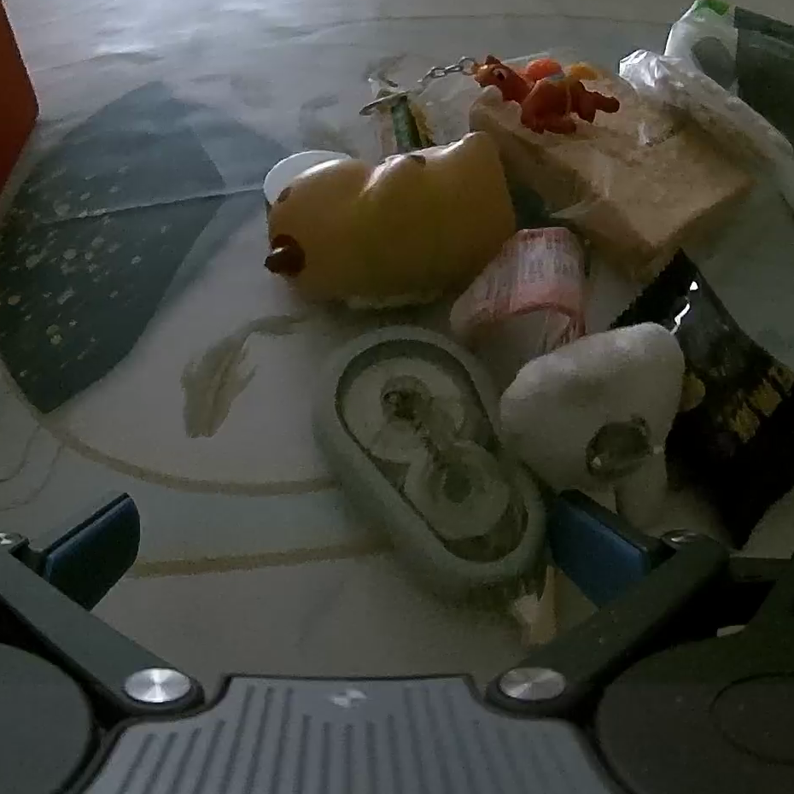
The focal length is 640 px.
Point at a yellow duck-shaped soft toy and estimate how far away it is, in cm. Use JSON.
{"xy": [396, 224], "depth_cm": 17.9}
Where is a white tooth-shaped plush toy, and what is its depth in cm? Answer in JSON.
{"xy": [597, 408], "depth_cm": 14.8}
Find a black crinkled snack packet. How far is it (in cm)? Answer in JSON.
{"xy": [750, 417], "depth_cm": 14.9}
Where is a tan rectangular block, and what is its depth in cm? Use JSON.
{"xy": [618, 178], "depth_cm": 21.3}
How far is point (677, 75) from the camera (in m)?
0.209
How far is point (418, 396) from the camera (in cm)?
17.9
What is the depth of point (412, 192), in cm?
17.8
